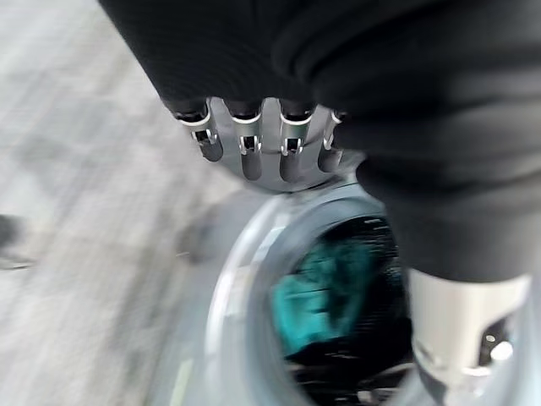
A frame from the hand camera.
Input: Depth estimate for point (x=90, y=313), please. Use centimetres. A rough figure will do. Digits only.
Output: 51
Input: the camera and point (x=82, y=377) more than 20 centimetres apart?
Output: yes
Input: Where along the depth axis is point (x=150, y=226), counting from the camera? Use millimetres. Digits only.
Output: 608
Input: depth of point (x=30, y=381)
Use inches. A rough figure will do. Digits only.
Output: 18
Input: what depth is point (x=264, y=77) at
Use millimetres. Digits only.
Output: 69
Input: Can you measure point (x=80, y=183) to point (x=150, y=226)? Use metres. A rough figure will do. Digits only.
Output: 0.15
